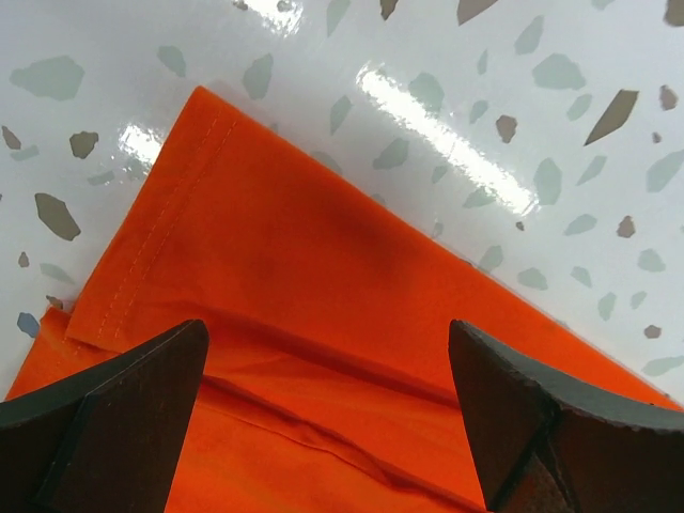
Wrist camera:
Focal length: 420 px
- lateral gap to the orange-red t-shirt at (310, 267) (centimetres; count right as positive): -0.8
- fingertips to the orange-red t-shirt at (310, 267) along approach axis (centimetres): 3.9
